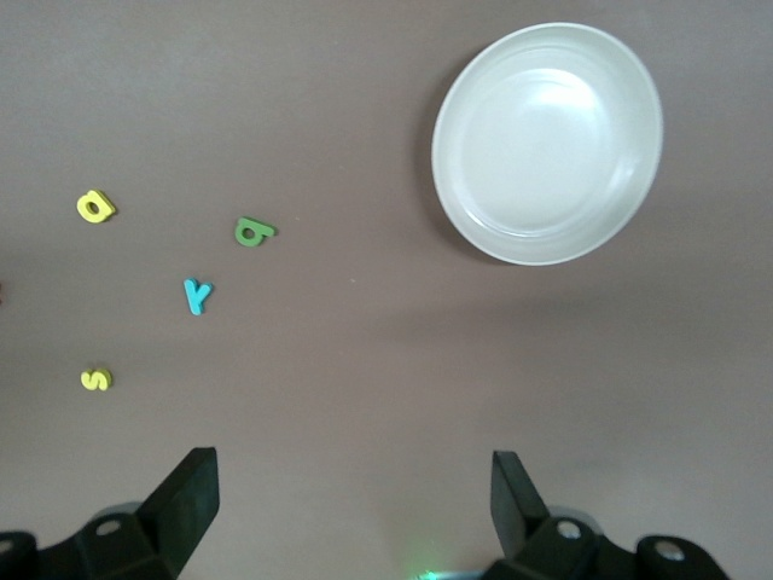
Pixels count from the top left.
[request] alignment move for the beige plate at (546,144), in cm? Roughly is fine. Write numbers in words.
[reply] right: fifteen centimetres; up: sixteen centimetres
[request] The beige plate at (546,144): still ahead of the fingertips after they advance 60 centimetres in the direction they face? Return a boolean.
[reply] false
